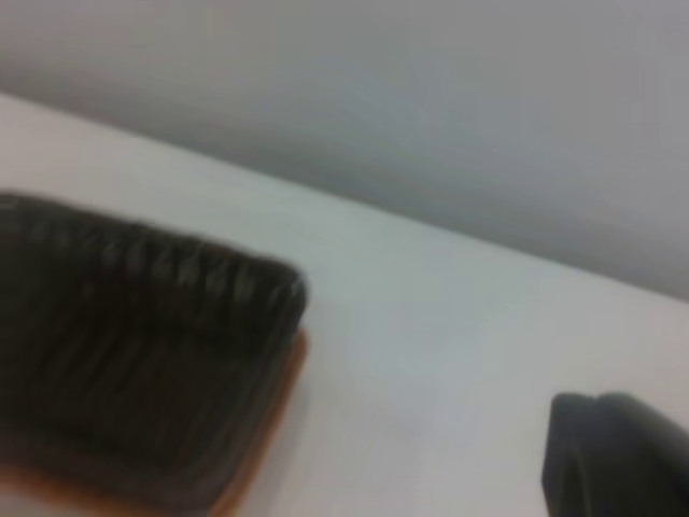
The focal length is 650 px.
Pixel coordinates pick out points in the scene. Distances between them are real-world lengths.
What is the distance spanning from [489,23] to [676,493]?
623 millimetres

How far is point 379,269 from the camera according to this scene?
2.356ft

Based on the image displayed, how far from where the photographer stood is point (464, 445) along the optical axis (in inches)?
22.88

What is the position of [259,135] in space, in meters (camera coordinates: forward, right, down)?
(0.836, -0.100, -0.165)

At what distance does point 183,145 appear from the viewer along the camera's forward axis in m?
0.890

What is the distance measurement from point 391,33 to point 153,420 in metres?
0.448

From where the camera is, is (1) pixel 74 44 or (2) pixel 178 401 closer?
(2) pixel 178 401

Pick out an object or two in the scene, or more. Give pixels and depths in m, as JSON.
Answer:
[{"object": "brown basket", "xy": [279, 400], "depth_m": 0.477}, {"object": "black basket", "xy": [130, 344], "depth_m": 0.568}]

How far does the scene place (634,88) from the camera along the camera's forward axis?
0.653m

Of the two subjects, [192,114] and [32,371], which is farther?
[192,114]

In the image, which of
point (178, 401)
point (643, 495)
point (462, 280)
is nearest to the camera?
point (643, 495)

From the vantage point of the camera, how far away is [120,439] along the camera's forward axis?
49.6 centimetres

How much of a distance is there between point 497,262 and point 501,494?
0.282 meters

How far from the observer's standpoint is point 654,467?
0.099m

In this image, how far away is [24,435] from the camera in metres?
0.399

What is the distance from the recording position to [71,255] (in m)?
0.543

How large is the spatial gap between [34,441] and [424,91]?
52.1 centimetres

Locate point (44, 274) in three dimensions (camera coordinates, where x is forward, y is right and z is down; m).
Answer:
(0.564, -0.251, 0.008)
